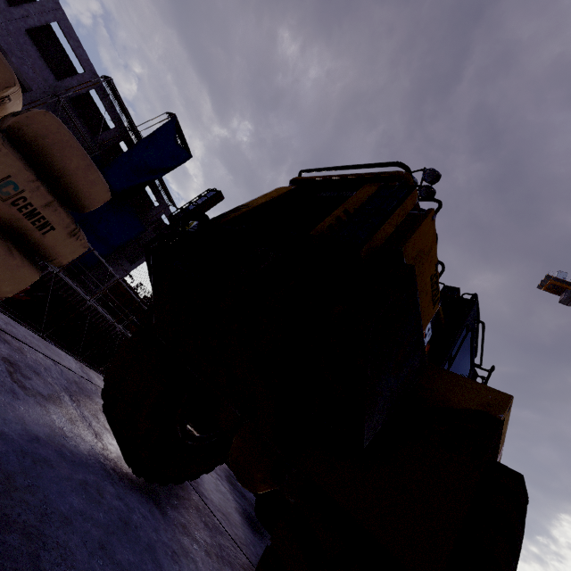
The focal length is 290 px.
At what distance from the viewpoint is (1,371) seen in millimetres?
2475

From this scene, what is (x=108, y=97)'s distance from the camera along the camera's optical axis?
2222cm

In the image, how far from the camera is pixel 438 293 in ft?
6.97

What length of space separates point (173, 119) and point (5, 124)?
30947mm

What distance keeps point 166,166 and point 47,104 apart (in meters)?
9.10

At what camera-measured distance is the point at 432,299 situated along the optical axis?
205cm

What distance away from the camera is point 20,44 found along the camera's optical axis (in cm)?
1886

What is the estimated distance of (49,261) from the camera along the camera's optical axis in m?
1.12

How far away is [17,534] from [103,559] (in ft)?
1.82

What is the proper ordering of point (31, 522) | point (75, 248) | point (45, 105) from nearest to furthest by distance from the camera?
1. point (75, 248)
2. point (31, 522)
3. point (45, 105)

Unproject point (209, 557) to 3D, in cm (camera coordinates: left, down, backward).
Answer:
(75, 265, -279)

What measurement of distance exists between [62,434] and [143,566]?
1.26m

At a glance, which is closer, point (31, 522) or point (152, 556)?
point (31, 522)

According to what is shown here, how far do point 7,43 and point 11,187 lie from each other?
2888 centimetres

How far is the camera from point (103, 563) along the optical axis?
1646 mm

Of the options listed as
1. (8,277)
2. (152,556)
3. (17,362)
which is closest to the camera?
(8,277)

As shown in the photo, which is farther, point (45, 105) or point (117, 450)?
point (45, 105)

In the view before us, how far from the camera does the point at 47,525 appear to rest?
5.09ft

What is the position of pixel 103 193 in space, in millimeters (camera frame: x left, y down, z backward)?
(770, -390, -1205)

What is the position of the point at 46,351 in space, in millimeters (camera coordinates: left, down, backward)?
(3190, 889, -3816)

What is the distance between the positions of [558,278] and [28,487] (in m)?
61.3

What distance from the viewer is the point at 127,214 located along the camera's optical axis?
2703cm

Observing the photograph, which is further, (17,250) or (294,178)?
(294,178)
